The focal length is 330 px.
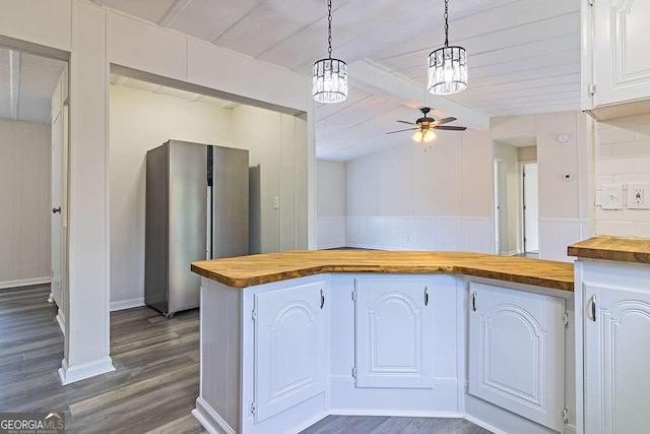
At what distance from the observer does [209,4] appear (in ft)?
7.02

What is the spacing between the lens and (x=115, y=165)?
3.76 metres

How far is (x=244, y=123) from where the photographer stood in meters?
4.40

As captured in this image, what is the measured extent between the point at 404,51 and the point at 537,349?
2.96 metres

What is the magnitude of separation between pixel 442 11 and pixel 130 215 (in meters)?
3.73

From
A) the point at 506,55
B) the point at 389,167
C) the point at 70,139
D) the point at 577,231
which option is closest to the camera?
the point at 70,139

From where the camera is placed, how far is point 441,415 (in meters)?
1.82

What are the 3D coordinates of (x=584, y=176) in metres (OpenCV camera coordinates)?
(4.37, -0.68, 5.61)

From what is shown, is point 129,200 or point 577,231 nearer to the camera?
point 129,200

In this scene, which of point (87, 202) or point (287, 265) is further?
point (87, 202)

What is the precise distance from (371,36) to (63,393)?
10.3 feet

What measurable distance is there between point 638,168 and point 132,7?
3.04 metres

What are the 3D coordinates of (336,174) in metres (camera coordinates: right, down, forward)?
(0.32, -1.17, 9.11)

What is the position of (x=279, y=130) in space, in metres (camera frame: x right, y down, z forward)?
(-0.51, -0.98, 3.78)

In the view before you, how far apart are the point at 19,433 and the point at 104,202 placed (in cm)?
131

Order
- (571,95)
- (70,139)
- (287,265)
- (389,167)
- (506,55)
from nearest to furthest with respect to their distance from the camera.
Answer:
1. (287,265)
2. (70,139)
3. (506,55)
4. (571,95)
5. (389,167)

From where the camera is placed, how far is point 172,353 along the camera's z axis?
8.59 feet

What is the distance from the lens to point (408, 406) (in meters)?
1.85

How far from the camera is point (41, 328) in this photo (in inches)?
122

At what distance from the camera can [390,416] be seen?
1.83 meters

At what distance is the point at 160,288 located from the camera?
358 centimetres

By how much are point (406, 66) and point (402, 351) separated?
125 inches

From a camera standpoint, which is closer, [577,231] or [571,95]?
[571,95]
